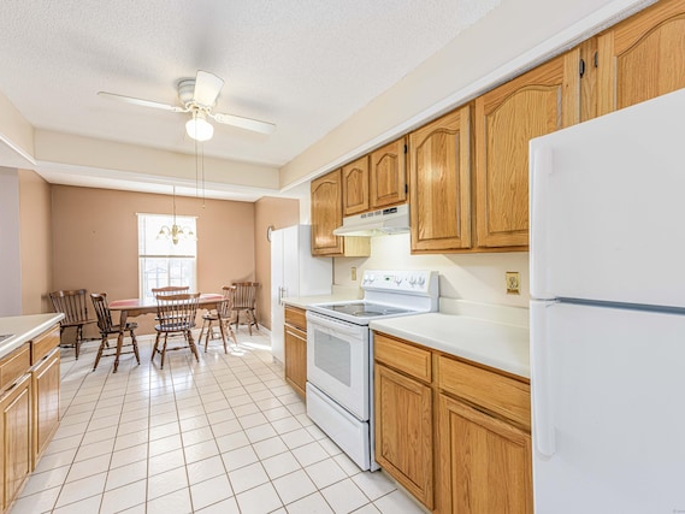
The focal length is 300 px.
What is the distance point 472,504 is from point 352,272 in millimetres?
2081

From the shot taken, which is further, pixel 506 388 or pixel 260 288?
pixel 260 288

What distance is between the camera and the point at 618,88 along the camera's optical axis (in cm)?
114

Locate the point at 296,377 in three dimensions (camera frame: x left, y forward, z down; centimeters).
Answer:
(42, 274, 109)

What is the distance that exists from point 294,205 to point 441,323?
316cm

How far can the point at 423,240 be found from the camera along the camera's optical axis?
193cm

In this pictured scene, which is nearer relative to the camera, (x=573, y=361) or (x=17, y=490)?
(x=573, y=361)

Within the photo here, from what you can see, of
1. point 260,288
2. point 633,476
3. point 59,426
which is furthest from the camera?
point 260,288

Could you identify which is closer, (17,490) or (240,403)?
(17,490)

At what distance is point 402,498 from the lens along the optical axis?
165 centimetres

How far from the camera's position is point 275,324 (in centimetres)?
371

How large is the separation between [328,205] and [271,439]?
200cm

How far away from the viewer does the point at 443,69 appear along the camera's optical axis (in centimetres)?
176

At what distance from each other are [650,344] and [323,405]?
6.33 ft

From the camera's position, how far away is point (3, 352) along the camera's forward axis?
132 cm

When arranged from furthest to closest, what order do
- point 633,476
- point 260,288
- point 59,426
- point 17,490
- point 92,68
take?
1. point 260,288
2. point 59,426
3. point 92,68
4. point 17,490
5. point 633,476

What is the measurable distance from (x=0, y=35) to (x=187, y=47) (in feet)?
3.02

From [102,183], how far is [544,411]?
5.61 m

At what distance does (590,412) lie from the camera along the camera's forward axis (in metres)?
0.83

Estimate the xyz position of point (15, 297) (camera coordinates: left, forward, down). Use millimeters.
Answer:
(3664, 3244, 454)

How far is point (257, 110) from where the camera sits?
2.40 m

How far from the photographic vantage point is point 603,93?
1.17 m

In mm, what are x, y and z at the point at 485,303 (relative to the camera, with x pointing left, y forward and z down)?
(-862, 1885, 283)
